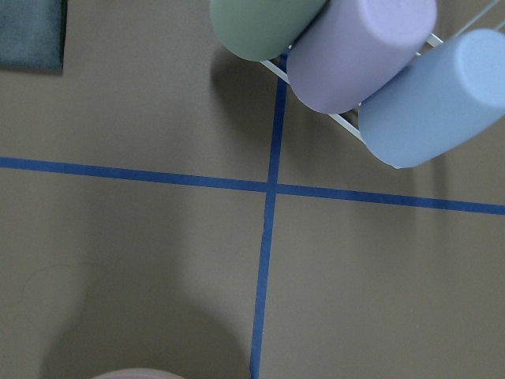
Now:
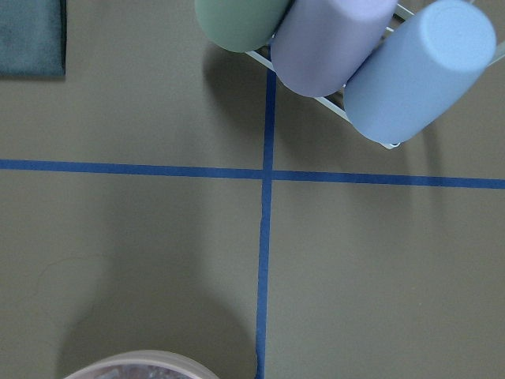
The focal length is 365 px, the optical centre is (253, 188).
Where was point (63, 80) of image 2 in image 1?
[60, 74]
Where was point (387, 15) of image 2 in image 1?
[419, 42]
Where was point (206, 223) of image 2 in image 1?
[205, 235]
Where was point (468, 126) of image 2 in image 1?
[475, 150]
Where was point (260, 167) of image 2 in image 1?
[265, 180]
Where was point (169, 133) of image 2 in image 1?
[171, 139]
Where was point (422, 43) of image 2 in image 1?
[455, 72]
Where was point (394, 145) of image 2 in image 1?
[405, 167]
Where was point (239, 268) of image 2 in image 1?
[237, 283]
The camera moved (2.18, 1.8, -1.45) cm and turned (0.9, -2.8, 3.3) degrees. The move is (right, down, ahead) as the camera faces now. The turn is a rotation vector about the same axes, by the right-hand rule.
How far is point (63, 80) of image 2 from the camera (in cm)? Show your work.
Same point in image 1: (60, 74)
Lens distortion: small
With the camera's turn undone = (60, 74) rotated by (-0.9, 2.8, -3.3) degrees = (77, 93)
Parallax in x = 77 - 63 = 14 px
Pixels from centre = 77 - 253 = -176 px
Depth = (focal length * move right - pixels from centre * move ahead) / parallax = (365 * 2.18 - (-176) * (-1.45)) / 14 = (795.7 - 255.2) / 14 = 540.5 / 14 = 38.6 cm
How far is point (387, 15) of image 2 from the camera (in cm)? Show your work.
Same point in image 1: (419, 42)
Lens distortion: small
With the camera's turn undone = (419, 42) rotated by (-0.9, 2.8, -3.3) degrees = (431, 35)
Parallax in x = 431 - 387 = 44 px
Pixels from centre = 431 - 253 = 178 px
Depth = (focal length * move right - pixels from centre * move ahead) / parallax = (365 * 2.18 - 178 * (-1.45)) / 44 = (795.7 - (-258.1)) / 44 = 1053.8 / 44 = 23.9 cm
